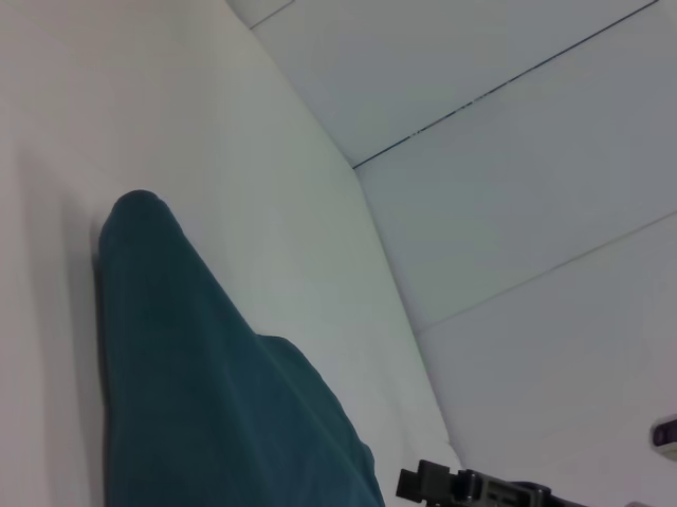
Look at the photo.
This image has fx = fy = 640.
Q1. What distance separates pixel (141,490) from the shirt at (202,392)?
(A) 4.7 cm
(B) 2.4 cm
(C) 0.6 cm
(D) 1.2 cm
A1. (A) 4.7 cm

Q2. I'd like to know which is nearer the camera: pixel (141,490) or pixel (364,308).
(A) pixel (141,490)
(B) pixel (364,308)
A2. (A) pixel (141,490)

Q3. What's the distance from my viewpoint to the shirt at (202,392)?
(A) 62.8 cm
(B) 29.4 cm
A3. (B) 29.4 cm

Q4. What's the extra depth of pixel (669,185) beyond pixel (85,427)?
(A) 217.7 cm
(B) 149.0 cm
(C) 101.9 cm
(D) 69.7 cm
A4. (D) 69.7 cm

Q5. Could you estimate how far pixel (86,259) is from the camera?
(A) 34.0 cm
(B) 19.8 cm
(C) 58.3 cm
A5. (A) 34.0 cm

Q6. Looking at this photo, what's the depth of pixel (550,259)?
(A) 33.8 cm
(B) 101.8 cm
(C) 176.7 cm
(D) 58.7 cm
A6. (B) 101.8 cm

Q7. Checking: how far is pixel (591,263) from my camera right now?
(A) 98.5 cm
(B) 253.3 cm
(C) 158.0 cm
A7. (A) 98.5 cm

